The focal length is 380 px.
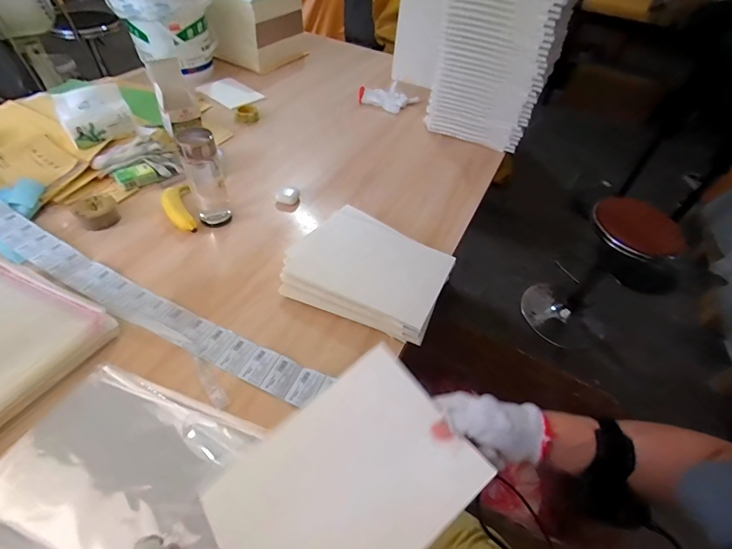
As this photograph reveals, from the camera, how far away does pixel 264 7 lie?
124.2 cm

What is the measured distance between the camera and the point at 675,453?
377 mm

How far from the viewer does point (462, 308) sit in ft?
5.480

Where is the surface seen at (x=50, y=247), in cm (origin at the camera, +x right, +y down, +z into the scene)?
(-58.2, -4.9, 70.2)

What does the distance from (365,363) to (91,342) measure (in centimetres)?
42.9

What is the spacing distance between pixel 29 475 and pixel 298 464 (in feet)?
1.106

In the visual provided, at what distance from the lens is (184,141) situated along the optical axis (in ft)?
2.236

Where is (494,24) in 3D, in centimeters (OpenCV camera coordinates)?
(30.6, -59.5, 90.6)

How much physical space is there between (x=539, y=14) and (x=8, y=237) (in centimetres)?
117.0

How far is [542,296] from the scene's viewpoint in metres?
1.831

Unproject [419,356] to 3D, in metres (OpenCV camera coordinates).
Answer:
(0.164, 0.252, 1.160)

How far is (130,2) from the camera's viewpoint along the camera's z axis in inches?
41.54

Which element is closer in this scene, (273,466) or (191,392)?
(273,466)

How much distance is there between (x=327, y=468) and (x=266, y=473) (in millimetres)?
68

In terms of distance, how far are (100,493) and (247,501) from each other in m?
0.205

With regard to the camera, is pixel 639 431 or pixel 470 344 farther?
pixel 470 344

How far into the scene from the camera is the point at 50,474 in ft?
1.546

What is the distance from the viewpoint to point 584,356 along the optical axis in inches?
64.24

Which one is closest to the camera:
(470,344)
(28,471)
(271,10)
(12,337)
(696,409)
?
(28,471)

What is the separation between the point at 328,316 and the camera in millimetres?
653

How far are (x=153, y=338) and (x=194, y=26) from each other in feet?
3.429

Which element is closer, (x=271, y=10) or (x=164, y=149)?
(x=164, y=149)

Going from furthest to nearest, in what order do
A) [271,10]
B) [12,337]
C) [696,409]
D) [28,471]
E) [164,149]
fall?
[696,409]
[271,10]
[164,149]
[12,337]
[28,471]
